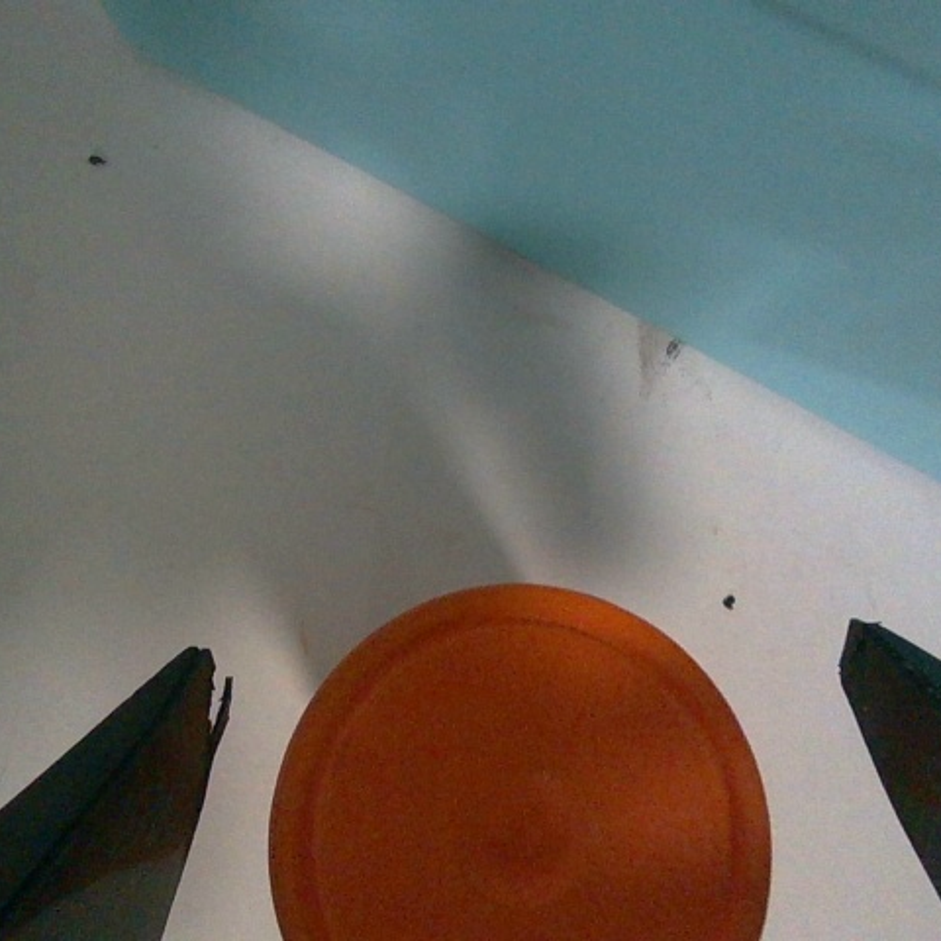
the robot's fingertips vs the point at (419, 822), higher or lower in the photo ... higher
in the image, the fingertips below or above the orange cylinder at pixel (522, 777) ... above
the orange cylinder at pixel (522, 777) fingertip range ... 0.027 m
